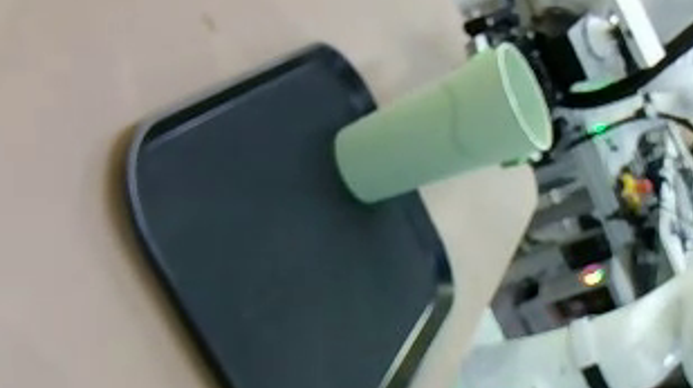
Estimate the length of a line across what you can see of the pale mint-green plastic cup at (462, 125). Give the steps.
True size ≈ 17.3 cm
Edges: (346, 184), (538, 88)
Size in pixels = √((538 - 346)² + (184 - 88)²) = 215 px
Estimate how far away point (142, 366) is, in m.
0.40
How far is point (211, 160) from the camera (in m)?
0.51
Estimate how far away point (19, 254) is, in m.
0.35
